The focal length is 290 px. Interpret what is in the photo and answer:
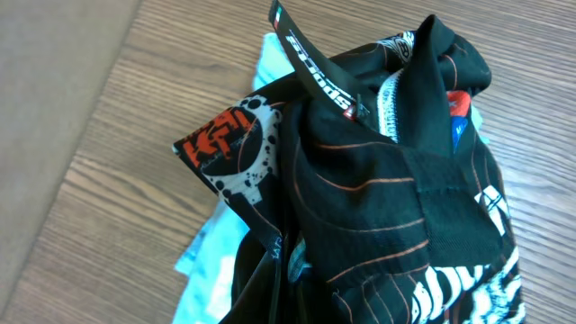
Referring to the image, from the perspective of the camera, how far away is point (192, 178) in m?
0.25

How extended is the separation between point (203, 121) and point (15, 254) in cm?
20.3

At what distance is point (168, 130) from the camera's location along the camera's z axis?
0.851ft

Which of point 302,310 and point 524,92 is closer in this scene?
point 302,310

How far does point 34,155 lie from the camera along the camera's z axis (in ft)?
0.81

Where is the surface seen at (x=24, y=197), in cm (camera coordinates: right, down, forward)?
(-22.8, 3.0, 25.0)

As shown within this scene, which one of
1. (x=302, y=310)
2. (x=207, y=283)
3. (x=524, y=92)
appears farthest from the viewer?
(x=524, y=92)

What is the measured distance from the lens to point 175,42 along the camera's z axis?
26.7cm

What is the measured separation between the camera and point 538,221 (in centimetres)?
22.9

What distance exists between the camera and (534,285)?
0.23 m

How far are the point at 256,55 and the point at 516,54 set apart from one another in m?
0.22

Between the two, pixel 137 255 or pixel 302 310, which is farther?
pixel 137 255

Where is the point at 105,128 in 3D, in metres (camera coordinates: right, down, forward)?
(-0.167, -0.031, 0.264)

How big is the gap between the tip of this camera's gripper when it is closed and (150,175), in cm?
20.3

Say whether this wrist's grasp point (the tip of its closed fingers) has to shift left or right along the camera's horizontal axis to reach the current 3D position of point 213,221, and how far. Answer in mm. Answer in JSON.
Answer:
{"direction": "left", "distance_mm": 58}

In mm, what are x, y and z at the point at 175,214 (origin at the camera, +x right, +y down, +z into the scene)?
(-98, 45, 252)

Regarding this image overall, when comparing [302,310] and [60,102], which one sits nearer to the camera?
[302,310]

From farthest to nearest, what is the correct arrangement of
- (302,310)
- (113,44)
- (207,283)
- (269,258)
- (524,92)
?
(113,44), (524,92), (207,283), (269,258), (302,310)

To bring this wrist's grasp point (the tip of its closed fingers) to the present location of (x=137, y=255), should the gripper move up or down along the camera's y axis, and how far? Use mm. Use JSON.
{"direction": "down", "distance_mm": 46}

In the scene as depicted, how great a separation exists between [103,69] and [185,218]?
15.7 cm

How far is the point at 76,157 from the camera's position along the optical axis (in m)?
0.26

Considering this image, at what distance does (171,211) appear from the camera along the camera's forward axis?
252 millimetres

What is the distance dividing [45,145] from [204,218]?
152mm

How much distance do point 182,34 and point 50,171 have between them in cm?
16.9

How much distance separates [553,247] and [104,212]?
1.219ft

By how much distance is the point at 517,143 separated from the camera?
9.29 inches

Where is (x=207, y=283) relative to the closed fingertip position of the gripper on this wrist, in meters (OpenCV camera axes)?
(-0.059, 0.055, 0.119)
